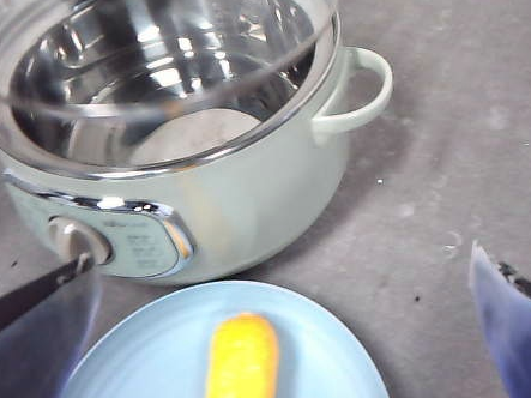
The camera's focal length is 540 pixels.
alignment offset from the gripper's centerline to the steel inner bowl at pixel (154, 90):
11.4cm to the left, 3.5cm down.
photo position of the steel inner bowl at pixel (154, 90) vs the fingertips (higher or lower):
Higher.
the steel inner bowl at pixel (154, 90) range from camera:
46.3cm.
